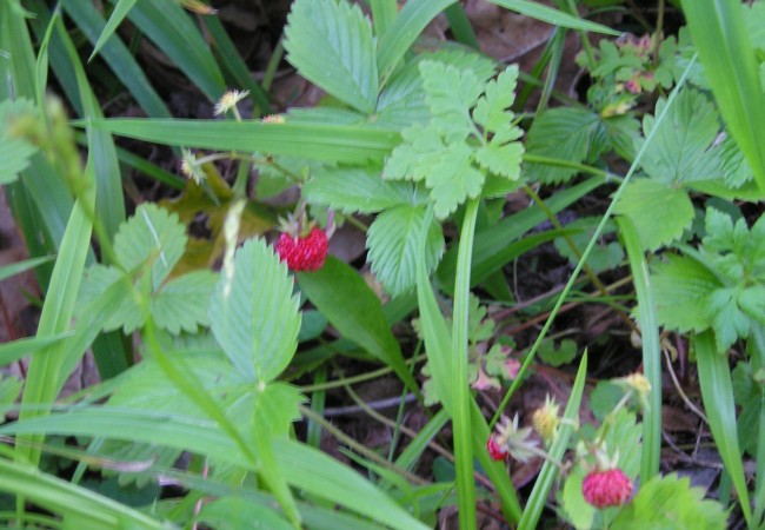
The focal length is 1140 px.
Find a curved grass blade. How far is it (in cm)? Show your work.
Position in the image: (263, 138)
Endpoints: (79, 124), (399, 143)
Size in the image = √((399 − 79)² + (143 − 124)²) = 321 px
Real size ≈ 7.6 cm
Depth = focal length × real size / size in the image = 1140 × 7.6 / 321 = 27.0 cm
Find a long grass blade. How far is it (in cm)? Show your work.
Position in the image: (647, 349)
Endpoints: (626, 217), (654, 474)
Size in the image = √((654 − 626)² + (474 − 217)²) = 259 px
Real size ≈ 5.8 cm
Depth = focal length × real size / size in the image = 1140 × 5.8 / 259 = 25.5 cm
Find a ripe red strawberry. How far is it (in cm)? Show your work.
Position in the image: (304, 250)
Endpoints: (277, 252), (328, 245)
Size in the image = √((328 − 277)² + (252 − 245)²) = 51 px
Real size ≈ 1.2 cm
Depth = focal length × real size / size in the image = 1140 × 1.2 / 51 = 26.8 cm
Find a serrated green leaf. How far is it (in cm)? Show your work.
Position in the image: (255, 312)
Endpoints: (251, 239), (261, 381)
Size in the image = √((261 − 251)² + (381 − 239)²) = 142 px
Real size ≈ 3.2 cm
Depth = focal length × real size / size in the image = 1140 × 3.2 / 142 = 25.7 cm
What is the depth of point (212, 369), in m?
0.261
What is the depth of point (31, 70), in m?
0.319
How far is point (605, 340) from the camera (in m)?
0.322
